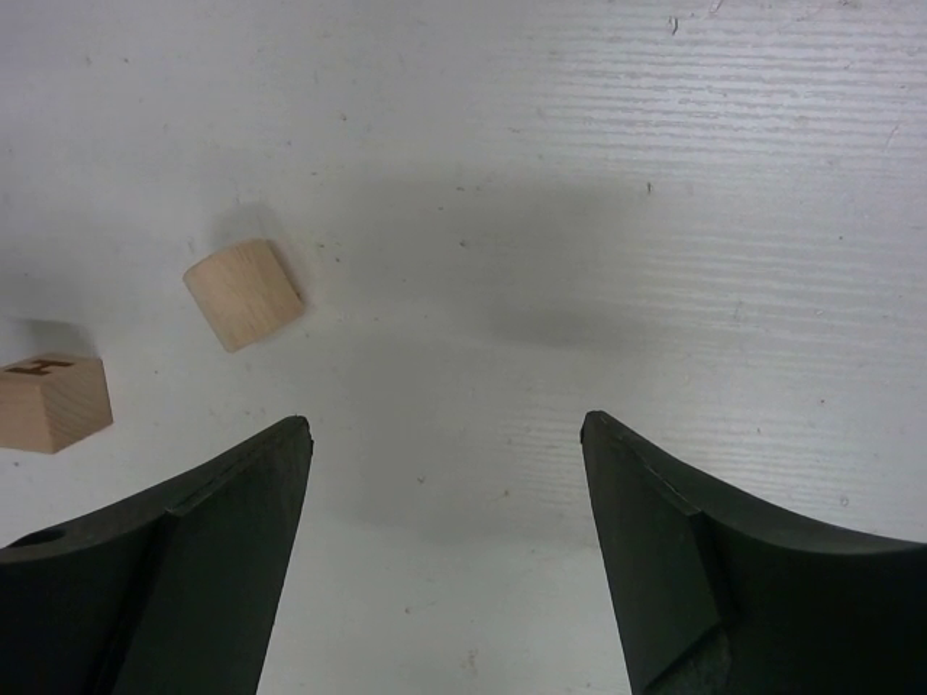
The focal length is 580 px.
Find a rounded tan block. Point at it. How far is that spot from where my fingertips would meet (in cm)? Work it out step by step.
Where the fingertips would meet: at (446, 425), depth ~ 14.9 cm
Rounded tan block: at (239, 285), depth ~ 18.0 cm
Ahead = object depth - fingertip depth = 18.0 - 14.9 = 3.1 cm
Right of the fingertips ~ -6.6 cm
Down from the fingertips ~ -4.0 cm
Straight-line distance = sqrt(ahead**2 + right**2 + down**2) = sqrt(3.1**2 + (-6.6)**2 + (-4.0)**2) = 8.3 cm
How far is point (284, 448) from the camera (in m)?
0.13
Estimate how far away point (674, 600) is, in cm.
8.5
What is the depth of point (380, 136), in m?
0.18
